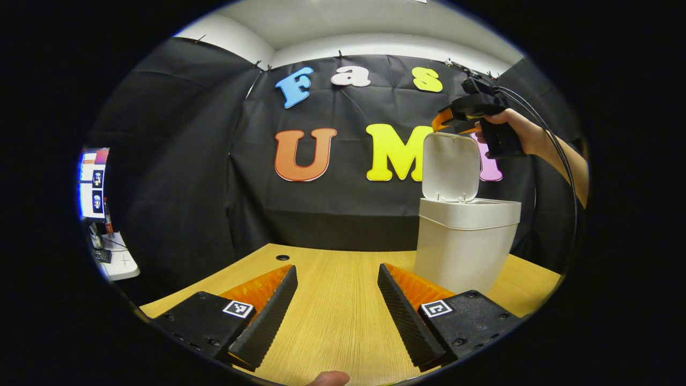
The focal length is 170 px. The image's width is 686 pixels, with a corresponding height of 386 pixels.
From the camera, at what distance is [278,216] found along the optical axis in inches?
28.37

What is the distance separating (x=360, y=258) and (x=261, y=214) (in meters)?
0.493

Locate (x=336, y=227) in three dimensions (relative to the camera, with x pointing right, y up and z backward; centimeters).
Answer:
(-1.5, -13.7, -69.2)

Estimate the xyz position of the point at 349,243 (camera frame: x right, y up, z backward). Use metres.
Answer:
(0.038, -0.216, -0.690)

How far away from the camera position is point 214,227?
61.3 centimetres

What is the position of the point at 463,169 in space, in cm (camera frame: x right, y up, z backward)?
(31.7, 8.1, -35.3)

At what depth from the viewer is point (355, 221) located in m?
0.683

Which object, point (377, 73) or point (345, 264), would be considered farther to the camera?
point (377, 73)

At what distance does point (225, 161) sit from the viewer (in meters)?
0.681

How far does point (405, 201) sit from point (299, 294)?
555mm

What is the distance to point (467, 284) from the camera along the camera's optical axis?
20.5 centimetres

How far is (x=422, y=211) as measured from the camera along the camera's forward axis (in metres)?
0.360

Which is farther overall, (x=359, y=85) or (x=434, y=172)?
(x=359, y=85)

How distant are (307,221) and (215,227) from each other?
1.447ft

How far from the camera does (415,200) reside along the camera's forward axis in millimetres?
671

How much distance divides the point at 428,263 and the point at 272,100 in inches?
40.76

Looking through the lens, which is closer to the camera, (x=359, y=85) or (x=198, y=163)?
(x=198, y=163)

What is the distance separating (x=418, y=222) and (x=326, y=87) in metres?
0.870

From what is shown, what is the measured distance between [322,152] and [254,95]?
608 mm

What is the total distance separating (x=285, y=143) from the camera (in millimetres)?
730

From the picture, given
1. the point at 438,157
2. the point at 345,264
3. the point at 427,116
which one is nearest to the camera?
the point at 438,157

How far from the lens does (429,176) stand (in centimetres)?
37.3

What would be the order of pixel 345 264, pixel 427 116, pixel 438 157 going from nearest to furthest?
pixel 438 157
pixel 345 264
pixel 427 116
